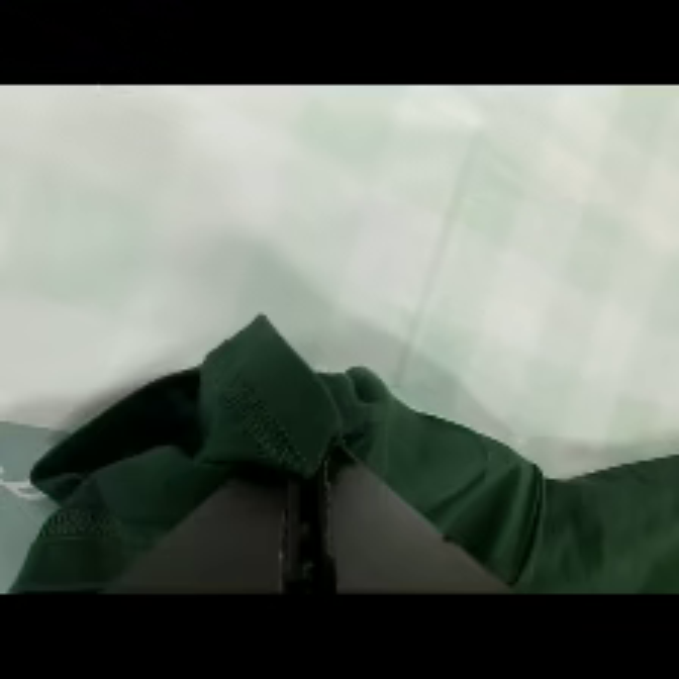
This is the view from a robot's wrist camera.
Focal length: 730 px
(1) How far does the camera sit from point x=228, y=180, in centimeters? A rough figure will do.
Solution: ~25 centimeters
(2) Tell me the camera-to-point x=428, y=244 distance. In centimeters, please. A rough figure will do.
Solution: ~30 centimeters
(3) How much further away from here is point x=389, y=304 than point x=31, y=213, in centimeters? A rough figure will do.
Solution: ~8 centimeters
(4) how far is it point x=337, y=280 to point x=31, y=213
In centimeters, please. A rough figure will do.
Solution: ~11 centimeters
